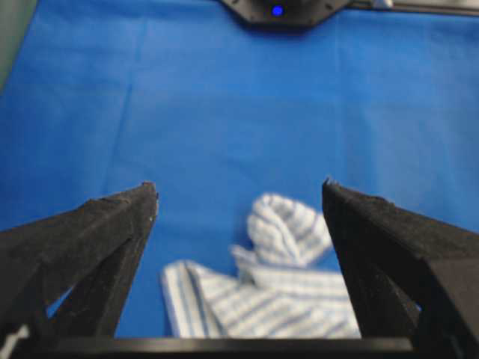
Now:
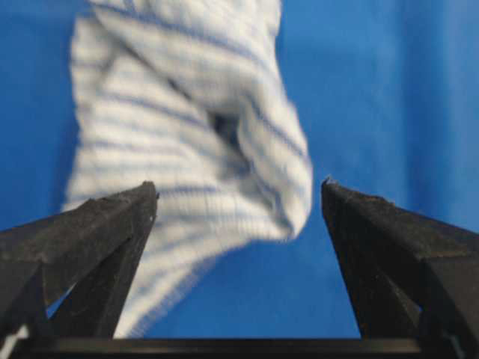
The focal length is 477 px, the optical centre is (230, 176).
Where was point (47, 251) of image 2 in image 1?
on the gripper
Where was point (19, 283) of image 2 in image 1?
on the gripper
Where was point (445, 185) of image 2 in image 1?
hidden
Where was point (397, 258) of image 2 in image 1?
on the gripper
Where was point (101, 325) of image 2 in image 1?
on the gripper
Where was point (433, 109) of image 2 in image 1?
hidden
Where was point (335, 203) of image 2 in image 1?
on the gripper
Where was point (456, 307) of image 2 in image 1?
on the gripper
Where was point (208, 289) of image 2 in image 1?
out of view
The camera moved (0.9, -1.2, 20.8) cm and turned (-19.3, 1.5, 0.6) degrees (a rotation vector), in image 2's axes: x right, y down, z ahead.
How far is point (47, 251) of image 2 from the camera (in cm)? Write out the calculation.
Same point in image 1: it moves with the camera, so can't triangulate
Depth ~ 9.8 cm
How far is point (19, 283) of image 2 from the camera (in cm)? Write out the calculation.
Same point in image 1: it moves with the camera, so can't triangulate
Depth ~ 9.0 cm
